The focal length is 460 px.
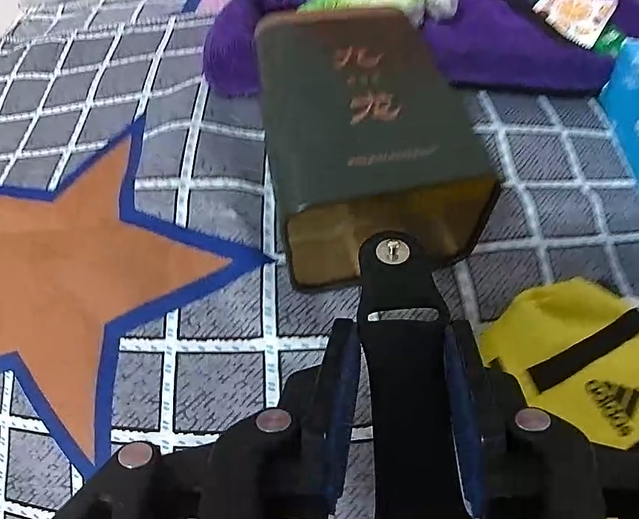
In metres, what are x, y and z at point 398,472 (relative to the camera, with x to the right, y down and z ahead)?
(0.018, 0.054, 0.105)

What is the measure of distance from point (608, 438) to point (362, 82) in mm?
164

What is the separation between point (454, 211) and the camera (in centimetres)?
16.3

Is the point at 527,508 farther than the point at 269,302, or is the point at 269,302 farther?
the point at 269,302

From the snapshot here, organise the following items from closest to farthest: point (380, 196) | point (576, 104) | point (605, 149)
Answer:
point (380, 196), point (605, 149), point (576, 104)

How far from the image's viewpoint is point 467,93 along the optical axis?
25.6 cm

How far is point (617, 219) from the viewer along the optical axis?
21.1 cm

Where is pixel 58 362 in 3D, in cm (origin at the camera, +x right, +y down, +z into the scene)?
(-11.9, 4.8, 17.8)

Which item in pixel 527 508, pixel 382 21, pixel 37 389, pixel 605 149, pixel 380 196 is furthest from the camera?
pixel 605 149

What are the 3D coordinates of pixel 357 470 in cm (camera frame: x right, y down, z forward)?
(1.2, 7.9, 15.8)

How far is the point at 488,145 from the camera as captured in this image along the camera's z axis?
23.7 centimetres

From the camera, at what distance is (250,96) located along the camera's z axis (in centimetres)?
25.5

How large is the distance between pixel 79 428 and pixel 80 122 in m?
0.18

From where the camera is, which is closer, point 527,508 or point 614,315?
point 527,508

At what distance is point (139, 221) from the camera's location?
0.21 metres

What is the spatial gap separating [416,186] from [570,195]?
0.13 meters

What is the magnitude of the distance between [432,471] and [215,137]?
0.638 ft

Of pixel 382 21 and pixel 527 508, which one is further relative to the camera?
pixel 382 21

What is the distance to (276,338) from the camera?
0.606ft

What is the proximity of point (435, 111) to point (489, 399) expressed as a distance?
117mm

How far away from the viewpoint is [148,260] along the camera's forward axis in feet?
0.66

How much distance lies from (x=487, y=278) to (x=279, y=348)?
3.82 inches

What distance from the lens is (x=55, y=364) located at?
17.7 cm
